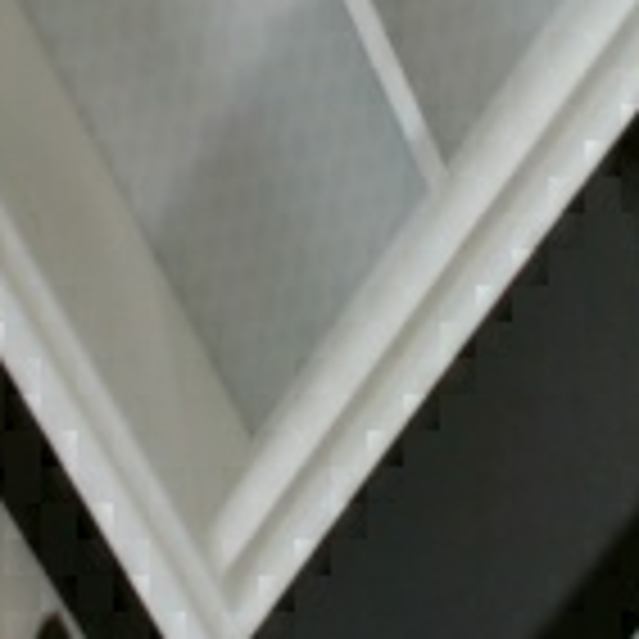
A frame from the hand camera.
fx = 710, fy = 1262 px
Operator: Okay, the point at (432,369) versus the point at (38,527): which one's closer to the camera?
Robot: the point at (432,369)
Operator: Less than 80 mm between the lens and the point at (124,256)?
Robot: nope
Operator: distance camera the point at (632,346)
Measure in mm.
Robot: 197 mm
